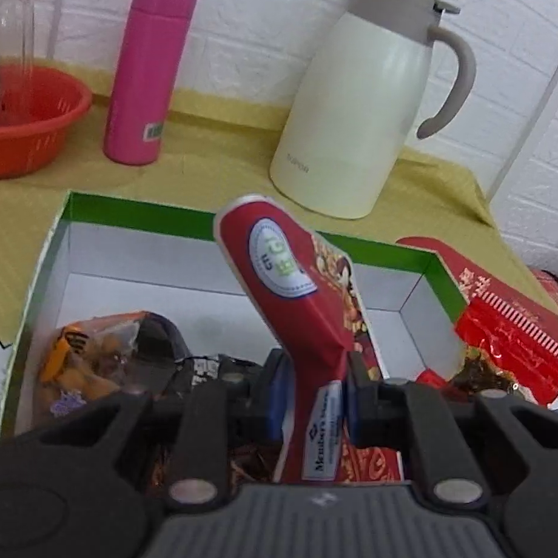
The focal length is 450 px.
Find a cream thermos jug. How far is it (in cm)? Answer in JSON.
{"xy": [362, 102], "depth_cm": 43.3}
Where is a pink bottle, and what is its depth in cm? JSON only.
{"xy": [150, 65], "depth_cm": 38.1}
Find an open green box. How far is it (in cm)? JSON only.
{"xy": [162, 299], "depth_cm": 30.1}
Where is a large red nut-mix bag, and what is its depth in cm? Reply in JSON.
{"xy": [295, 296], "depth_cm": 10.8}
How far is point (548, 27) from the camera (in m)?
0.54
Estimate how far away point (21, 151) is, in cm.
31.6
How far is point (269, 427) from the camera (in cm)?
9.2
